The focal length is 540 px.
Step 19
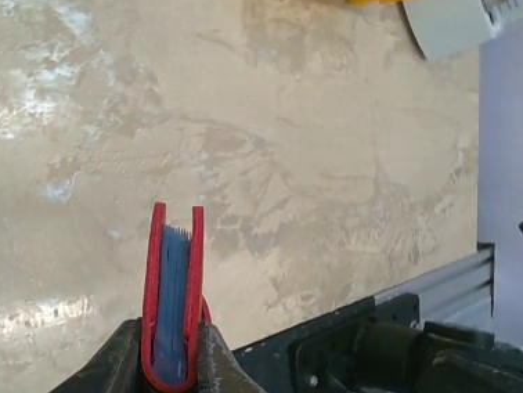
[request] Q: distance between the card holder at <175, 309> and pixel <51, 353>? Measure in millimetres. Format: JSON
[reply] {"estimate_mm": 219}
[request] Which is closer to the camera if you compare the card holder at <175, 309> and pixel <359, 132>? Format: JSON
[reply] {"estimate": "card holder at <175, 309>"}
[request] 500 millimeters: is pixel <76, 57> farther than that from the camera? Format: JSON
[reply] {"estimate": false}
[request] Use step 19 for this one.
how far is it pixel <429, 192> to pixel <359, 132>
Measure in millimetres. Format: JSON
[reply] {"estimate_mm": 150}
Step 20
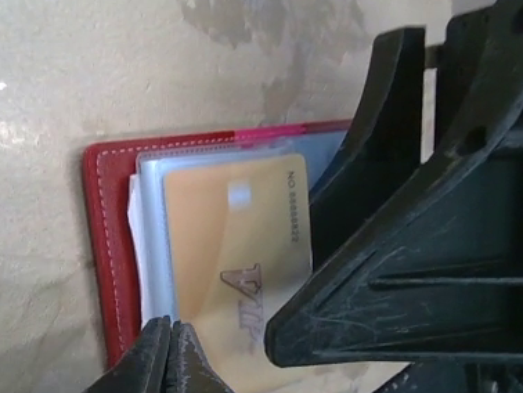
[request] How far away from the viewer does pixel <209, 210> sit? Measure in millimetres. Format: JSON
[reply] {"estimate_mm": 173}
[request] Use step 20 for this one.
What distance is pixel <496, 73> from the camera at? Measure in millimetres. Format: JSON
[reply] {"estimate_mm": 153}
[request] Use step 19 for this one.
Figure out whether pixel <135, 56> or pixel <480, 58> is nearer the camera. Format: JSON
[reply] {"estimate": "pixel <135, 56>"}
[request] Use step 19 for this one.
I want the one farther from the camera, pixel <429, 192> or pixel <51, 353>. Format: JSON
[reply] {"estimate": "pixel <429, 192>"}
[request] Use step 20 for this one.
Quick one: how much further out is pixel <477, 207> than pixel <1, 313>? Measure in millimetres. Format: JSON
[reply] {"estimate_mm": 28}
